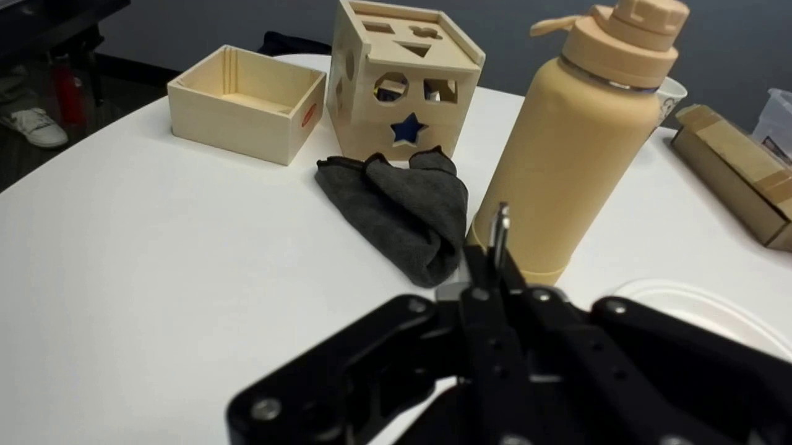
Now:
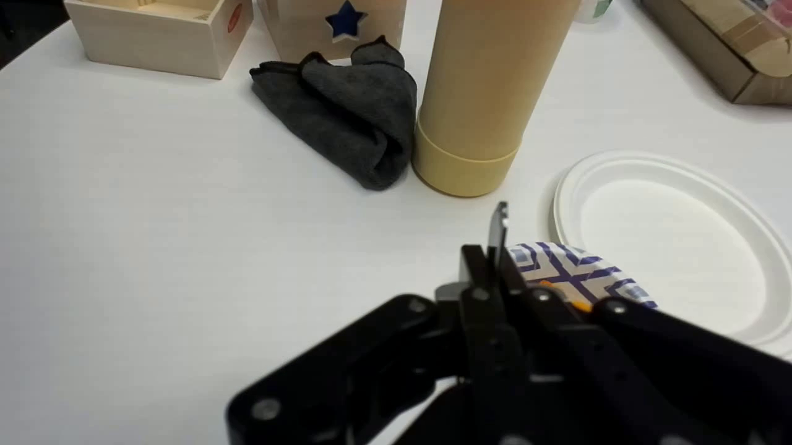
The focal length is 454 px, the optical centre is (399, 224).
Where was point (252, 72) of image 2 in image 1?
[319, 163]
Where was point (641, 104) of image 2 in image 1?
[678, 238]
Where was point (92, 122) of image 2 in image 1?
[167, 190]
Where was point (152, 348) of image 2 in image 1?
[191, 422]
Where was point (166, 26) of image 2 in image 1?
[251, 115]
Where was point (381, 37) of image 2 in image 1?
[437, 147]
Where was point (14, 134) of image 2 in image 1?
[95, 191]
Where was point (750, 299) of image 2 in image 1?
out of view
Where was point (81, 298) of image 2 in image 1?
[129, 358]
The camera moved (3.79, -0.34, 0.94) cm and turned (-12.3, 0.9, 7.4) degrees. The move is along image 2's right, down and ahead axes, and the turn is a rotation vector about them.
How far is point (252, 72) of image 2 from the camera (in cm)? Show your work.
In image 1: (319, 163)
Lens distortion: small
With the camera's turn undone = (319, 163) rotated by (12.3, -0.9, -7.4) degrees = (293, 71)
Shift in x = 293 - 252 = 41 px
Pixels from centre = 293 - 399 = -106 px
Depth = (focal length * move right - pixels from centre * move ahead) / shift = (454 * 3.79 - (-106) * 0.94) / 41 = (1720.66 - (-99.64)) / 41 = 1820.3 / 41 = 44.4 cm
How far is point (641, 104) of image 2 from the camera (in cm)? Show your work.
In image 1: (678, 238)
Lens distortion: small
With the camera's turn undone = (678, 238) rotated by (12.3, -0.9, -7.4) degrees = (668, 104)
Shift in x = 668 - 641 = 27 px
Pixels from centre = 668 - 399 = 269 px
Depth = (focal length * move right - pixels from centre * move ahead) / shift = (454 * 3.79 - 269 * 0.94) / 27 = (1720.66 - 252.86) / 27 = 1467.8 / 27 = 54.4 cm
